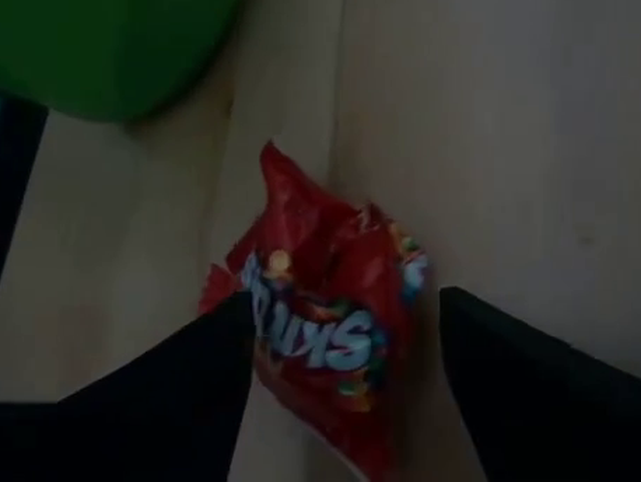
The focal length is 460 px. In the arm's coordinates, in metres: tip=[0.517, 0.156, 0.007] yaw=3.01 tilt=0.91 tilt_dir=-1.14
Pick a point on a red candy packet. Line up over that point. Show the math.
Red candy packet: pixel (326, 264)
Spot straight below the gripper: (351, 309)
Gap right in the picture ≈ 0.001 m
Gap up in the picture ≈ 0.007 m
Picture right, in the arm's axes = (cos(yaw), sin(yaw)) = (cos(3.01), sin(3.01)) = (-0.991, 0.131)
Picture up, in the arm's axes = (-sin(yaw), cos(yaw)) = (-0.131, -0.991)
Move = gap right * picture right + gap up * picture up = 0.001 * (-0.991, 0.131) + 0.007 * (-0.131, -0.991) = (-0.002, -0.007) m
New position = tip + move = (0.517, 0.156) + (-0.002, -0.007) = (0.515, 0.149) m
Length of the move = sqrt((-0.002)^2 + (-0.007)^2) = 0.007 m
Lined up before the move (within 0.02 m)? 0.007 < 0.02, so yes
